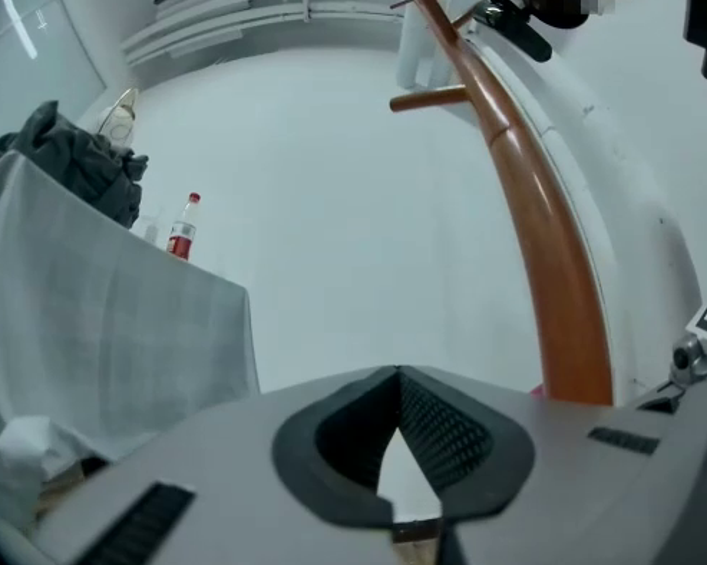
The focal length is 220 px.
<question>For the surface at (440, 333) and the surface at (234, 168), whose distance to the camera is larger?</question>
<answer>The surface at (234, 168).</answer>
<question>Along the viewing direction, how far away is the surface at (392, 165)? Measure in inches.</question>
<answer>25.3 inches.</answer>
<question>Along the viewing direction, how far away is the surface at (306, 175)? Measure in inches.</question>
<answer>24.3 inches.</answer>
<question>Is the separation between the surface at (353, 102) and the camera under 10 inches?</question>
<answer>No.</answer>
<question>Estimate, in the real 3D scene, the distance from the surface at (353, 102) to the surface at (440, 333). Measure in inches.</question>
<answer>37.7 inches.</answer>
